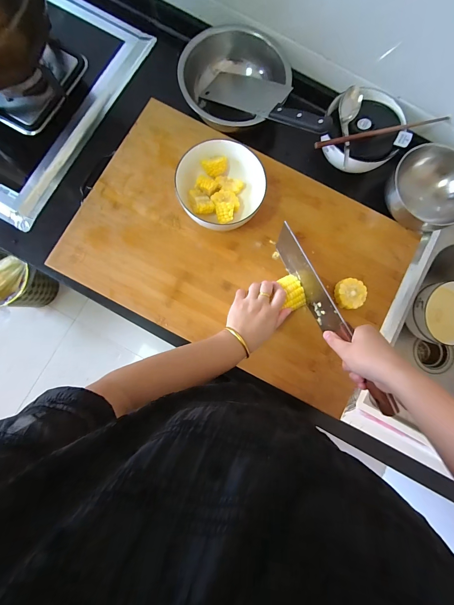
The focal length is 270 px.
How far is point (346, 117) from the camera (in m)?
0.462
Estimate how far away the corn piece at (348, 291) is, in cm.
48.6
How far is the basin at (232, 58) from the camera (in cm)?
51.2
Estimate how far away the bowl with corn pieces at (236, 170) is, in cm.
47.4
